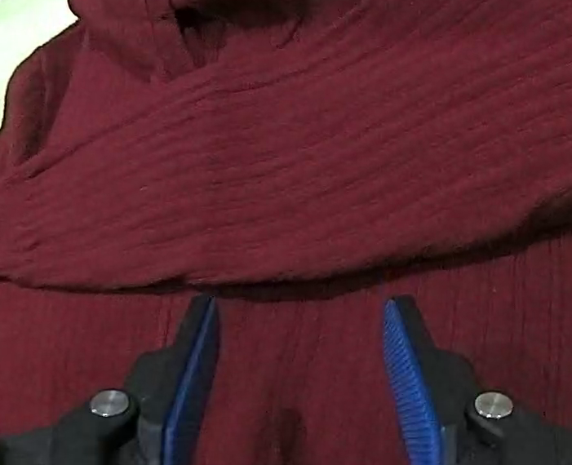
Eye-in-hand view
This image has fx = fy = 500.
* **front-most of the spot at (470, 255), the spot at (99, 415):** the spot at (99, 415)
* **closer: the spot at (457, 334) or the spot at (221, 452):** the spot at (457, 334)
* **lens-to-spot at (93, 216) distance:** 270 mm
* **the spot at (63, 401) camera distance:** 225 mm
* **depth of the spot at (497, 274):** 146 mm
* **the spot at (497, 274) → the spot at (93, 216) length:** 214 mm
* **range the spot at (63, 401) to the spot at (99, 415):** 175 mm
